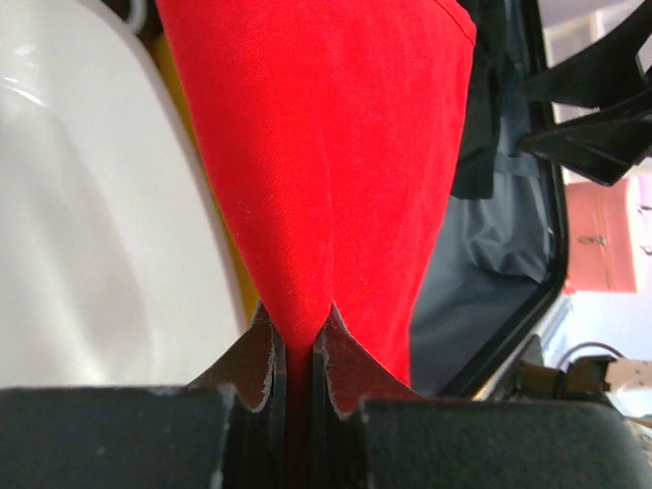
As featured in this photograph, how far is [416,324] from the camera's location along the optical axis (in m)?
0.468

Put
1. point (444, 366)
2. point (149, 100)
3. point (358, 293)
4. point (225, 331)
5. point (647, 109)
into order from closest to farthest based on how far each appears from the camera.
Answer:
point (358, 293), point (149, 100), point (225, 331), point (647, 109), point (444, 366)

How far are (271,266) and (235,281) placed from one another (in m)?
0.159

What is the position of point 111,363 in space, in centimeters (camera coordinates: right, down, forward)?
(-14.2, 7.9, 28.2)

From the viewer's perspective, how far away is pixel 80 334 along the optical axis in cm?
26.9

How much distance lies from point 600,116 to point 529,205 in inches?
8.57

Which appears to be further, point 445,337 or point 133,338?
point 445,337

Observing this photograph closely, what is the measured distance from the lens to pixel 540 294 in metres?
0.502

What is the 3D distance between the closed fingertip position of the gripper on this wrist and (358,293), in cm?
4.8

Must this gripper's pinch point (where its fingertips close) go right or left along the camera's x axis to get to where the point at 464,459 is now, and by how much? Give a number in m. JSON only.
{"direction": "right", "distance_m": 0.019}

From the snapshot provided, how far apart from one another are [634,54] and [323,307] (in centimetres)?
39.4

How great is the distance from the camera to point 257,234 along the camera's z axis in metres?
0.108

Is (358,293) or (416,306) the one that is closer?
(358,293)

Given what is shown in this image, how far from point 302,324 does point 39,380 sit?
0.228 m

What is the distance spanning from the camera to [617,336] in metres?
0.923

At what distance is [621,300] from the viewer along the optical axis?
34.93 inches

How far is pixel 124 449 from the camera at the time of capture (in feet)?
0.099

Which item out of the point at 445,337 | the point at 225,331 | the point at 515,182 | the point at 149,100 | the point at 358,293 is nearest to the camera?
the point at 358,293

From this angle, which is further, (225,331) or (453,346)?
(453,346)

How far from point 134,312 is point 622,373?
0.618m

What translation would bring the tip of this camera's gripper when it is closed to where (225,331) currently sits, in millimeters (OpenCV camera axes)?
(-54, 35, 121)

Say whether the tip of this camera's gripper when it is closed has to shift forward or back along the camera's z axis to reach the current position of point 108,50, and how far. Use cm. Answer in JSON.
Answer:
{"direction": "forward", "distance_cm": 7.0}

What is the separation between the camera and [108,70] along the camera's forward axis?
0.748ft

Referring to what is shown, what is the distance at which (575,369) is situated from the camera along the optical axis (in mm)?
655

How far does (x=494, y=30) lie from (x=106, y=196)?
0.399 metres

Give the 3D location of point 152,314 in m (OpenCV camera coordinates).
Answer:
(-0.123, 0.049, 0.303)

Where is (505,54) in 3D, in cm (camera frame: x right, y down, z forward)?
(18.5, -19.7, 46.4)
